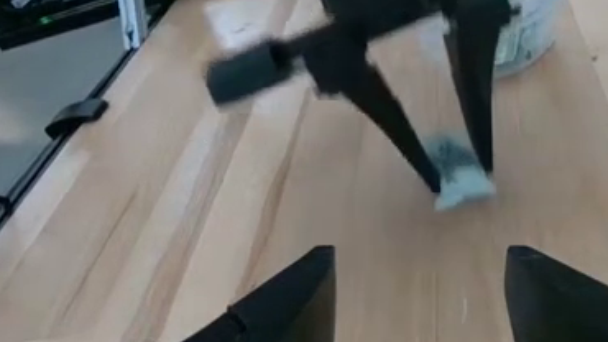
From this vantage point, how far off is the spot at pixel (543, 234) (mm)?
about 231 millimeters

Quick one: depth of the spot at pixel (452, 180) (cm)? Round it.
about 27 centimeters

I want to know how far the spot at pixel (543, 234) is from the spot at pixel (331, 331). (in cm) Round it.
about 17 centimeters

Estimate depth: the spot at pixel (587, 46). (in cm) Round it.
about 31 centimeters

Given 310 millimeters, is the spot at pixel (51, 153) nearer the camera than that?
nope

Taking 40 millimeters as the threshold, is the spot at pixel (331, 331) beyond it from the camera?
yep

